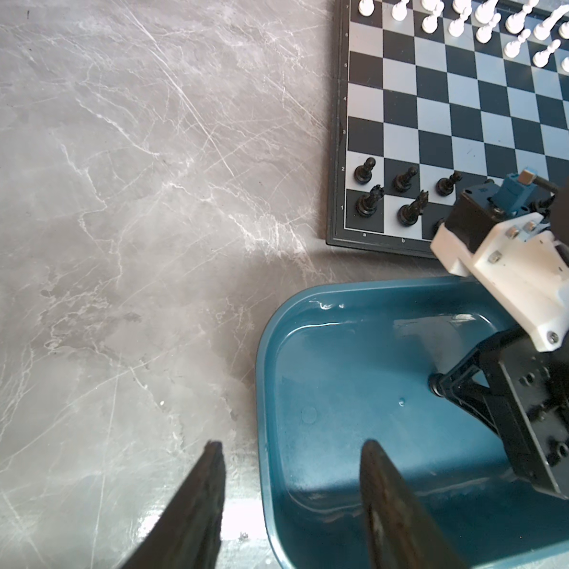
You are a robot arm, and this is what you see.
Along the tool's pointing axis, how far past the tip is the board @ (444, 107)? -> Still 30 centimetres.
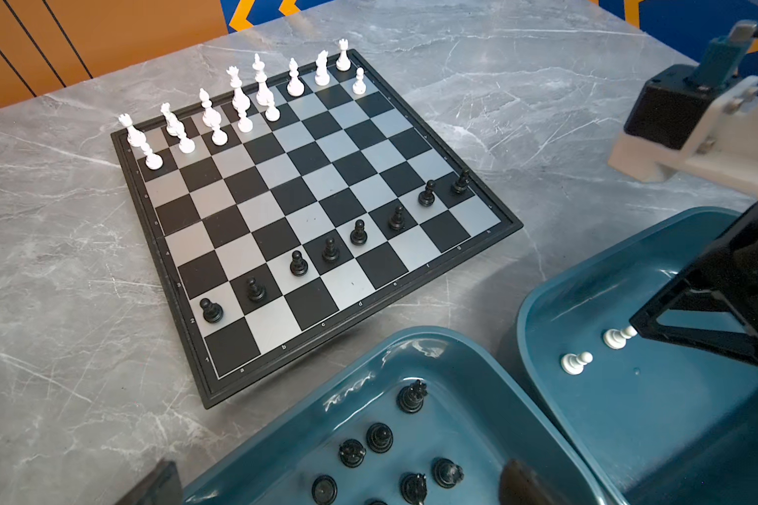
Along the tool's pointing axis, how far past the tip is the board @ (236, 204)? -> Still 27 centimetres.
